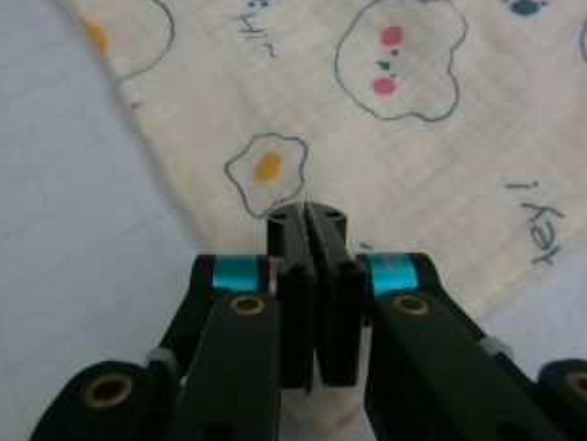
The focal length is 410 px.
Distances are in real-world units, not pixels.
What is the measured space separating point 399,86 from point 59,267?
129 mm

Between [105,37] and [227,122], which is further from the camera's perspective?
[105,37]

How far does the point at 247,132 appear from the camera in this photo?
0.462 feet

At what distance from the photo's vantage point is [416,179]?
0.437ft

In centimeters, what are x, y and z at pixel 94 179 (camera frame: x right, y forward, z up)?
(-6.5, 12.9, 1.3)

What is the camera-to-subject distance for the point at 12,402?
3.77 inches

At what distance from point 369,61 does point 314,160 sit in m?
0.052

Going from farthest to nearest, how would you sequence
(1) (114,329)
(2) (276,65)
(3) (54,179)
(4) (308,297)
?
(2) (276,65) → (3) (54,179) → (1) (114,329) → (4) (308,297)

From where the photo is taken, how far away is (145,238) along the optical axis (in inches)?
4.70

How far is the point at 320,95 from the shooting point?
150 mm

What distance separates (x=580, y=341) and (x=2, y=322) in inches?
5.96

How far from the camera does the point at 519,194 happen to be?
132 millimetres

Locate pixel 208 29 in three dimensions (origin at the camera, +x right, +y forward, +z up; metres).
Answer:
(-0.035, 0.167, 0.079)

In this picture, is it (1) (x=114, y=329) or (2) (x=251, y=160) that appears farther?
(2) (x=251, y=160)

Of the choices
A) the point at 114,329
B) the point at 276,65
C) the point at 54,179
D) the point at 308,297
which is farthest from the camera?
the point at 276,65

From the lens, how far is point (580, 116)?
0.486 ft

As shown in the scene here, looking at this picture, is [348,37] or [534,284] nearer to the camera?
[534,284]

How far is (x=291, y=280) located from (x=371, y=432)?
42 mm

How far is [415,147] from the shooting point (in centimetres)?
13.9

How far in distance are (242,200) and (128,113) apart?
0.057m

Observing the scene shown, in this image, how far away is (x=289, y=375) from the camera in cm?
8.0

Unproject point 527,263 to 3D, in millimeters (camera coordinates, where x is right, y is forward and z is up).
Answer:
(65, 120, -12)

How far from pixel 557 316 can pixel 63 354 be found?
12.9 cm
